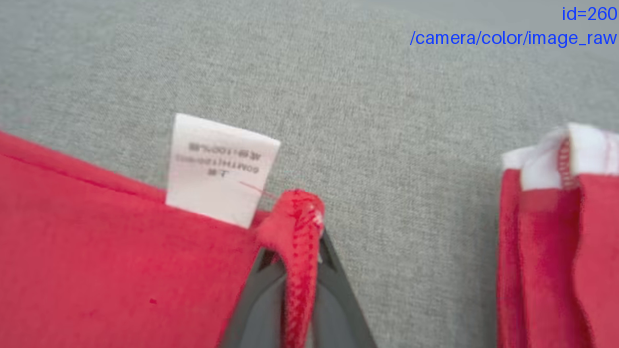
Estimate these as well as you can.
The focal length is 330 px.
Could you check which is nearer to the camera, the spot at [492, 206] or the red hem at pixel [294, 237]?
red hem at pixel [294, 237]
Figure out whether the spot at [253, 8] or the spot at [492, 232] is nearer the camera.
spot at [492, 232]
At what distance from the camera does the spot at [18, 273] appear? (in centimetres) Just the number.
9.7
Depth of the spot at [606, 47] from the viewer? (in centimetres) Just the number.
47.2
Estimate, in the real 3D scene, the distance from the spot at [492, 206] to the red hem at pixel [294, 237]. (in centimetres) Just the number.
9.9
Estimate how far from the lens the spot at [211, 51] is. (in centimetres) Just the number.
16.6
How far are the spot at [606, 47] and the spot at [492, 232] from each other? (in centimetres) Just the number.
51.5
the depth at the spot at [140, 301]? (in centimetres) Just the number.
9.9
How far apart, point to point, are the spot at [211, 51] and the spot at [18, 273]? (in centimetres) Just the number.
12.6
